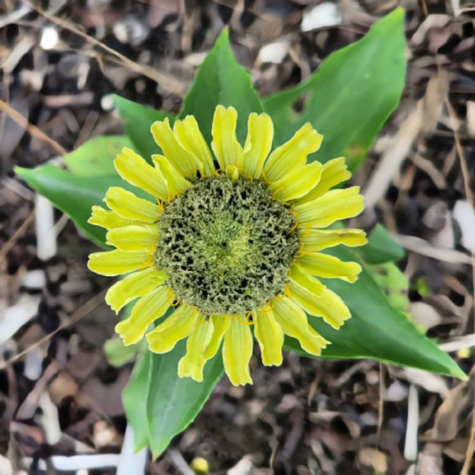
What distance separates the green leaf located at <377, 329> from the camera? Write numbers in words.
fifteen centimetres
How wide is the yellow flower located at <227, 242>, for grasping purposes? Write numbers in words.
five centimetres
For a 4 centimetres opening, is the flower disc narrow enough? Answer yes or no.
yes
